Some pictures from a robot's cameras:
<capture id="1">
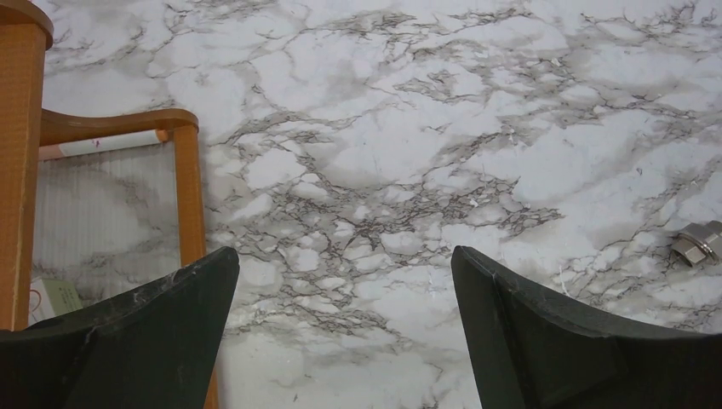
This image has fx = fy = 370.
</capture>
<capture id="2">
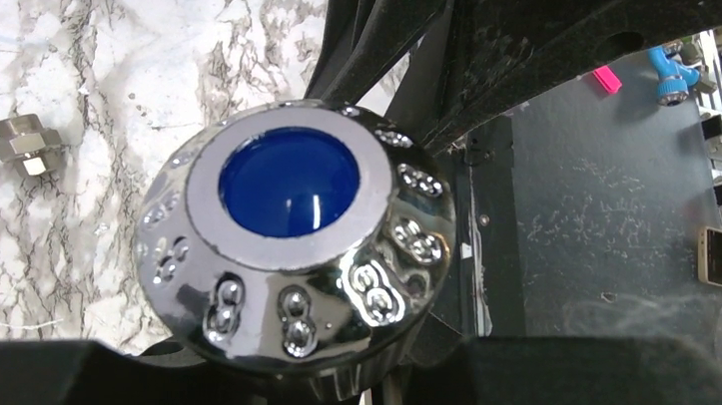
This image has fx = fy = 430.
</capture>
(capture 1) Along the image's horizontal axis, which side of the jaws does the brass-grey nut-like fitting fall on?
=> right
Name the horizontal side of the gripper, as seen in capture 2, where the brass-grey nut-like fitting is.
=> left
